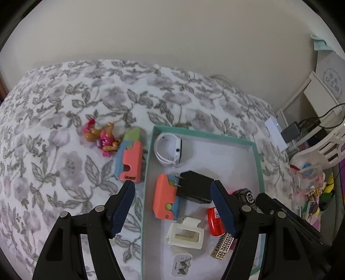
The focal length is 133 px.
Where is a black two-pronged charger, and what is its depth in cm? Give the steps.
Pixel: (195, 186)
Edges: (191, 201), (199, 173)
Span in pixels = √((199 - 191)² + (201 - 173)²) = 29 px
Real span ≈ 4.2 cm
Distance from the camera = focal length · real span / span in pixels = 133 · 4.2 / 29 = 19.3 cm
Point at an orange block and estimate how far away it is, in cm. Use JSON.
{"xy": [165, 199], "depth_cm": 18.4}
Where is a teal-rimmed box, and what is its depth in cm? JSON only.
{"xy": [257, 160], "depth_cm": 24.8}
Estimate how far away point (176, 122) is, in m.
0.28
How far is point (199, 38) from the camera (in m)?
0.31
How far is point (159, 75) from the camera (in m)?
0.35
